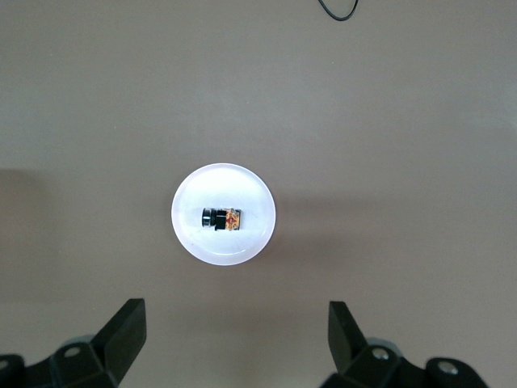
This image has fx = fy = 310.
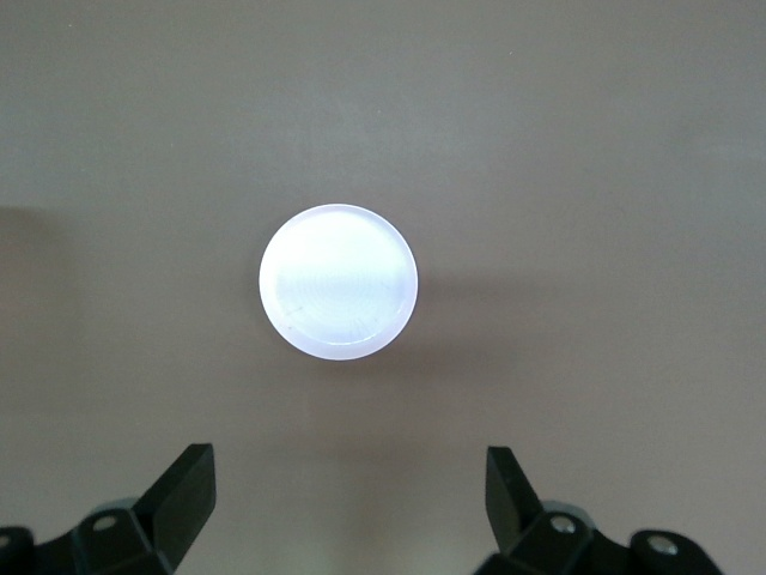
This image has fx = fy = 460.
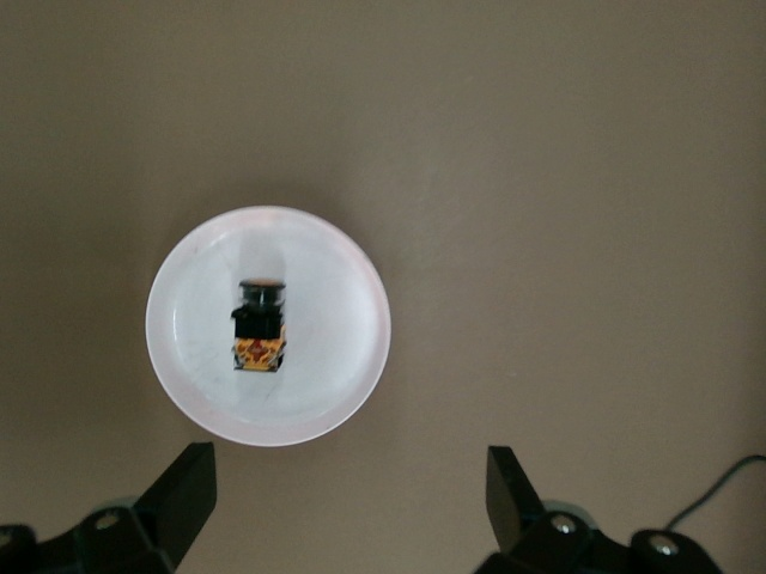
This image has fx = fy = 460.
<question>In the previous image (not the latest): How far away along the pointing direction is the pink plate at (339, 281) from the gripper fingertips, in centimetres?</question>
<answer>38.8 centimetres</answer>
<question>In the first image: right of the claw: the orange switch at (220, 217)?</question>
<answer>No</answer>
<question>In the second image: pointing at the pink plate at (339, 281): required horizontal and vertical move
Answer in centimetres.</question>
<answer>Left: 4.0 centimetres; up: 2.4 centimetres</answer>
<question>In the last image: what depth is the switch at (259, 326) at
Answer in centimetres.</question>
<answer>34.1 centimetres</answer>
